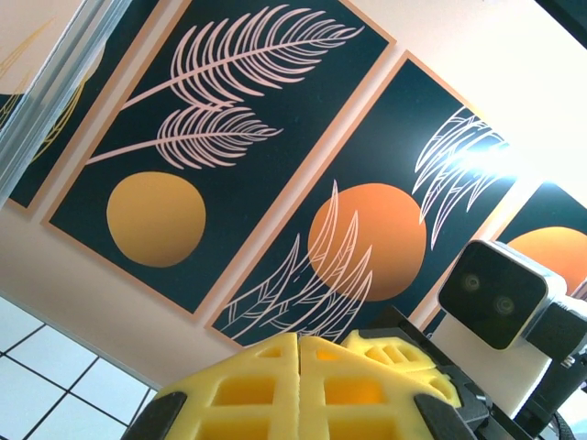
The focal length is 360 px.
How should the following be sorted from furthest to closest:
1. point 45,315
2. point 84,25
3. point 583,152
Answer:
1. point 583,152
2. point 45,315
3. point 84,25

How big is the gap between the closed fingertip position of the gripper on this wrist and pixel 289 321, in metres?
0.632

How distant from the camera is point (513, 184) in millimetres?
681

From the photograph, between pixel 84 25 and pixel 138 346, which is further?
pixel 138 346

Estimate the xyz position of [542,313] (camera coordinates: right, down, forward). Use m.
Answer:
(0.113, 0.041, 0.162)

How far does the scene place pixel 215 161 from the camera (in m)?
0.646

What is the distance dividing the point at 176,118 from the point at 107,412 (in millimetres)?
473

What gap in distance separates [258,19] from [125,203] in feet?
1.293

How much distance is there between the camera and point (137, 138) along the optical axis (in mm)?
632

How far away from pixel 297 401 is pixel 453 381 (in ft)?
0.408

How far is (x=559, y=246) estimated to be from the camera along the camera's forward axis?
0.709 metres

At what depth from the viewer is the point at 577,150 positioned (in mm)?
675

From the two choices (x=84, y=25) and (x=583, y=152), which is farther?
(x=583, y=152)

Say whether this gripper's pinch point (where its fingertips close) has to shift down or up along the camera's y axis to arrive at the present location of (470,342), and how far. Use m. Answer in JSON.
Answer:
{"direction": "down", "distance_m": 0.029}

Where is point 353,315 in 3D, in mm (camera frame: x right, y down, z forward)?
(121, 184, 711)

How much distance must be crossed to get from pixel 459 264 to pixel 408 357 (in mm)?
57

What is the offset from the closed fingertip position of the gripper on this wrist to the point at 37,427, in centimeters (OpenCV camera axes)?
(-31.4, 21.8, 34.7)

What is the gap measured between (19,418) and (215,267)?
34.3cm

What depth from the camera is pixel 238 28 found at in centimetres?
61.0

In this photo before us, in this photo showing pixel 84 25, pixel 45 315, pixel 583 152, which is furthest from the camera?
pixel 583 152

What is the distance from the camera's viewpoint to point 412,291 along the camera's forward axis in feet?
2.327

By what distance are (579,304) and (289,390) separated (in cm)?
16.7

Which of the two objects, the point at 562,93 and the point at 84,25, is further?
the point at 562,93

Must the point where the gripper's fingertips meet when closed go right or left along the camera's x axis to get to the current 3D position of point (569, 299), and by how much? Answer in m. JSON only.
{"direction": "right", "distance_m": 0.128}

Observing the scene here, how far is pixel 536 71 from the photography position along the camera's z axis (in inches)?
25.36

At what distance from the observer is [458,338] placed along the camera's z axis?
0.637 ft

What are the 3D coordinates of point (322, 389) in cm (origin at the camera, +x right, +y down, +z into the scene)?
(0.6, 3.1, 6.7)
